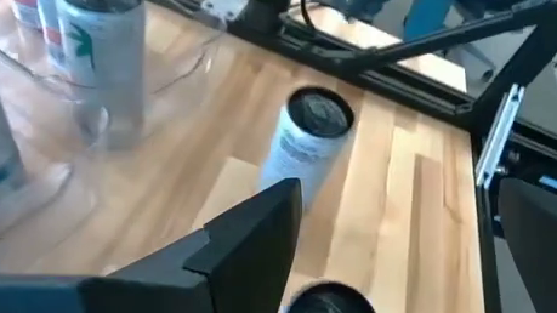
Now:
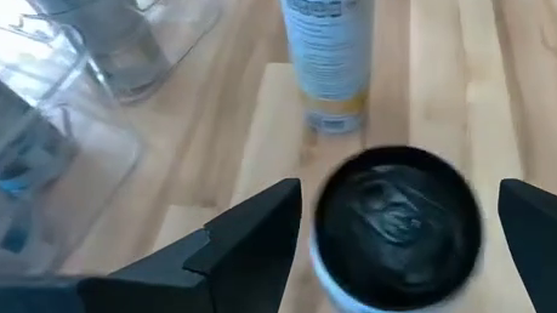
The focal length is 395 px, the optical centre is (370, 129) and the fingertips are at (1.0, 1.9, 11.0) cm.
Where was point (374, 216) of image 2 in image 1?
out of view
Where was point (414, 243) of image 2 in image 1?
out of view
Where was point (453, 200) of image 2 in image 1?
out of view
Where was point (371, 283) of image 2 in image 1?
out of view
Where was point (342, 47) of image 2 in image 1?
[306, 181]
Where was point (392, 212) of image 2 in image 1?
out of view
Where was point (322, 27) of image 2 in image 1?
[297, 166]
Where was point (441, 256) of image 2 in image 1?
out of view
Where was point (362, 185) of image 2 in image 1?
[311, 304]
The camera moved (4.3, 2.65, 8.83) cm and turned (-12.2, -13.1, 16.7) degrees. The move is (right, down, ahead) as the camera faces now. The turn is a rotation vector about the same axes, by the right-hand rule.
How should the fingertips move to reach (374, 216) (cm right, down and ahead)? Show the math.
In image 1: out of view, so can't triangulate
Depth: about 12.6 cm
Right of the camera = (x - centre x) * depth / focal length = (374 - 370) * 12.6 / 395 = 0.1 cm
Down from the camera = (y - centre y) * depth / focal length = (216 - 129) * 12.6 / 395 = 2.8 cm
From the fingertips = (right, down, depth) - fingertips = (0.1, 2.8, 12.6) - (1.0, 1.9, 11.0) = (-0.9, 0.9, 1.6) cm
Would closing now pinch that exact spot? maybe
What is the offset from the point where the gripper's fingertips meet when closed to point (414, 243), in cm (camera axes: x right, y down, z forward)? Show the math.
In image 1: out of view, so can't triangulate
Depth: about 12.1 cm
Right of the camera = (x - centre x) * depth / focal length = (414 - 370) * 12.1 / 395 = 1.3 cm
Down from the camera = (y - centre y) * depth / focal length = (243 - 129) * 12.1 / 395 = 3.5 cm
From the fingertips = (right, down, depth) - fingertips = (1.3, 3.5, 12.1) - (1.0, 1.9, 11.0) = (0.3, 1.6, 1.1) cm
Would closing now pinch that exact spot? no
